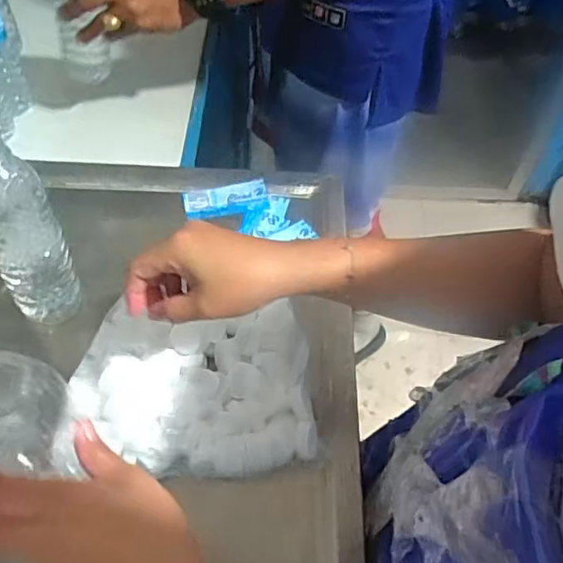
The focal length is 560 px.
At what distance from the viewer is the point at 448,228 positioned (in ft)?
6.758

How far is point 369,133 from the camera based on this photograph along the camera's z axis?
0.873 metres

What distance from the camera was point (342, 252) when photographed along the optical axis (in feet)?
1.323

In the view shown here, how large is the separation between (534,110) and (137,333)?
78.09 inches

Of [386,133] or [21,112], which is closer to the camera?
[21,112]

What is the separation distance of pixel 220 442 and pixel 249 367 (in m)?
0.070

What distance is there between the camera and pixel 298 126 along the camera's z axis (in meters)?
0.996

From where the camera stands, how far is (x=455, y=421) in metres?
0.322

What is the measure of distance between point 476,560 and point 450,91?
1.904 m

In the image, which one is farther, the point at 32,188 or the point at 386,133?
the point at 386,133

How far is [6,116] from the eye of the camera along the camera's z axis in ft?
2.502

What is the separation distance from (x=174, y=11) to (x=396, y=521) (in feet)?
1.908

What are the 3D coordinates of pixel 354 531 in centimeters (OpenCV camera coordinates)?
(6.0, 20.8, 47.2)

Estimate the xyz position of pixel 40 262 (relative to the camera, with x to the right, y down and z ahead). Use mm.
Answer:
(-214, -17, 494)

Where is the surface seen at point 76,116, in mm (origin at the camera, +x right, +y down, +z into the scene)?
(-303, -244, 824)

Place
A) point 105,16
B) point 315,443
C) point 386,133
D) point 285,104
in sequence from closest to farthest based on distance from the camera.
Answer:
point 315,443
point 105,16
point 386,133
point 285,104

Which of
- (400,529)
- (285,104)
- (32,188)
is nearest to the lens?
(400,529)

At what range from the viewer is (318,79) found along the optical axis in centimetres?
82.3

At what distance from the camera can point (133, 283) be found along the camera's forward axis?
1.356ft

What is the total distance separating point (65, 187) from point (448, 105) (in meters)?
1.606

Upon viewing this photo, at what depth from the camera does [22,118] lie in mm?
790

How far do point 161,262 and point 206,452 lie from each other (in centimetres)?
17.4

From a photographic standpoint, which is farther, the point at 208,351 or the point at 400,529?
the point at 208,351
